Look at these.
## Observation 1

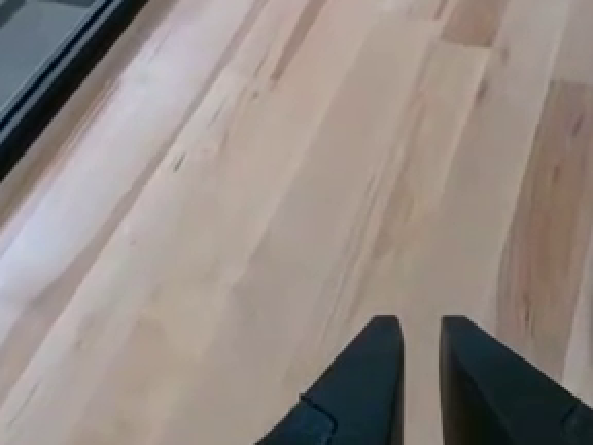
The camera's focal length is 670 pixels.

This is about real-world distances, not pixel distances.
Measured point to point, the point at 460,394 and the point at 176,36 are 46.6 centimetres apart.
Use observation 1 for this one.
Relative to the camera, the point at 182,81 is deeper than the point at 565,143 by 9.0 centimetres.
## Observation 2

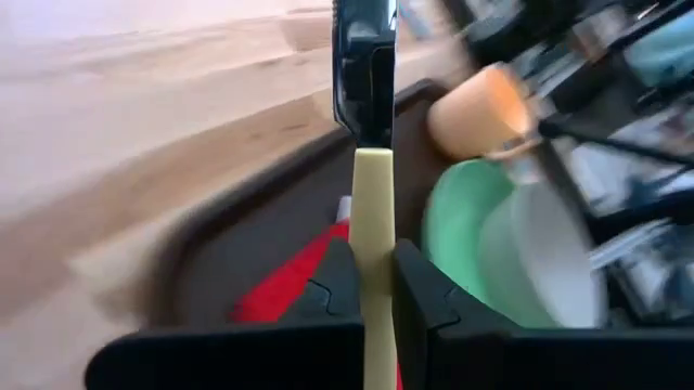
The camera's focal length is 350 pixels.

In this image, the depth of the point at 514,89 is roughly 42.0 centimetres.
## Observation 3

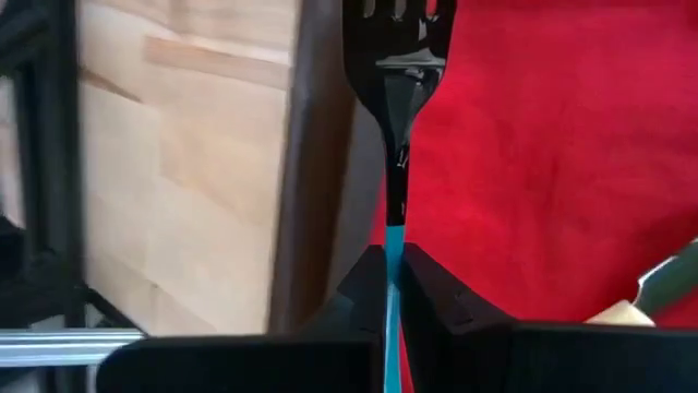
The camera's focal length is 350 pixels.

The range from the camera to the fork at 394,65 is 8.9 centimetres.
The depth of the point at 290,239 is 17.2 centimetres.
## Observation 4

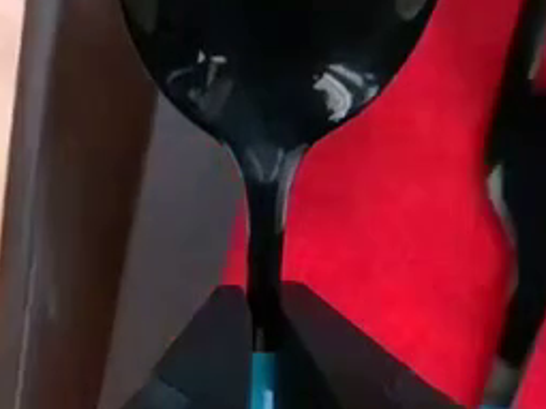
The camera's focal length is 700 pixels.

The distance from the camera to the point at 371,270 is 12.9 centimetres.
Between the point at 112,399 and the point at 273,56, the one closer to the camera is the point at 273,56.
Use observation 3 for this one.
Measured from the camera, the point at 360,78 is 9.0 centimetres away.
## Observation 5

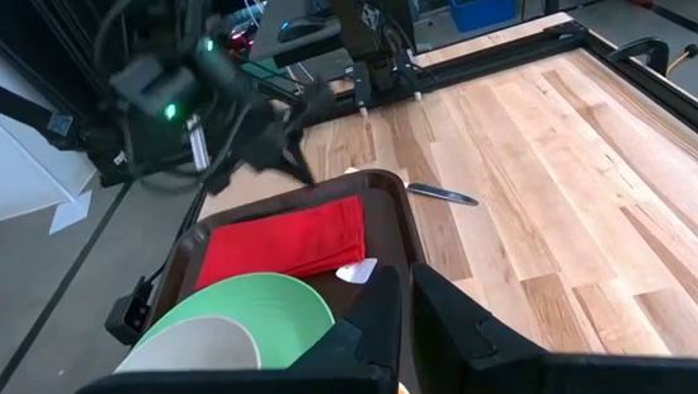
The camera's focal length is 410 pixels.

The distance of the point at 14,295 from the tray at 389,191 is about 246.8 centimetres.
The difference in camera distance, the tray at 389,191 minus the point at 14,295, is -159.5 centimetres.
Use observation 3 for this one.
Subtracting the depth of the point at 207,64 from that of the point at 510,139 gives -9.0 centimetres.
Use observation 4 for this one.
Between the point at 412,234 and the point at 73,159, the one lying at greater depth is the point at 73,159.
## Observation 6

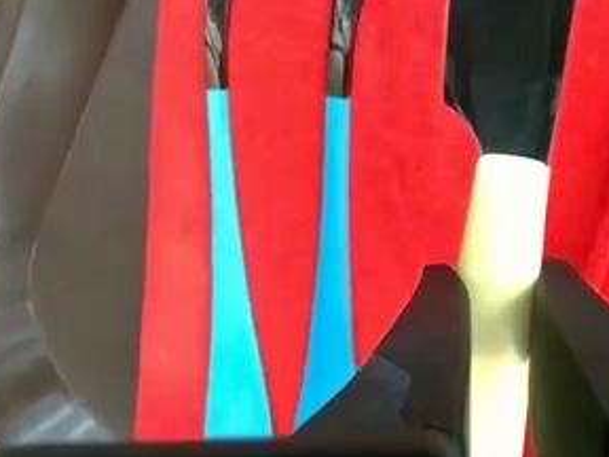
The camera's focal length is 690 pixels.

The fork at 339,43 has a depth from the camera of 15.0 centimetres.
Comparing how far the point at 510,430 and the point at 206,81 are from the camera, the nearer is the point at 510,430.
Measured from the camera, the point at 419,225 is 15.8 centimetres away.
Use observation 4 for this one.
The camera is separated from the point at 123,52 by 14.3 centimetres.
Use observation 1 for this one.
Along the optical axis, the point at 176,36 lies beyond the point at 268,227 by 12.0 centimetres.
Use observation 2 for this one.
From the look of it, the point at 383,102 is 10.5 centimetres from the camera.
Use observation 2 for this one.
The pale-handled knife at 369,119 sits 10.6 centimetres from the camera.
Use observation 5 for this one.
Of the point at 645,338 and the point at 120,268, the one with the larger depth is the point at 120,268.
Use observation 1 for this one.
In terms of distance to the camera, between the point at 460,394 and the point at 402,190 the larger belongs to the point at 402,190.
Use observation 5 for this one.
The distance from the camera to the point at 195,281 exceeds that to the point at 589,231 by 12.6 centimetres.
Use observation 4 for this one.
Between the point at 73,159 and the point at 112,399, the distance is 6.2 centimetres.
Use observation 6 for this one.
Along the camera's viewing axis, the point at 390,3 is 14.3 centimetres out.
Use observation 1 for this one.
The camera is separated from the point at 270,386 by 33.2 centimetres.
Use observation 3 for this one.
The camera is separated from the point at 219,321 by 24.1 centimetres.
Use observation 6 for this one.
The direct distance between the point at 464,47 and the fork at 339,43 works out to 6.0 centimetres.
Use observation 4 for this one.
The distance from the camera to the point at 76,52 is 13.9 centimetres.
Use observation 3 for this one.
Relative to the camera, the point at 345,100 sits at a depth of 15.6 centimetres.
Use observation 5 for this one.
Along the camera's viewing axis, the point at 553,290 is 40.0 centimetres out.
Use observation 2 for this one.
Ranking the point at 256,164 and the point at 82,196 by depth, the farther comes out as the point at 256,164.
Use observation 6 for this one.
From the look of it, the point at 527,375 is 8.1 centimetres from the camera.
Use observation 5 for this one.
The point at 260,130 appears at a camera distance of 39.8 centimetres.
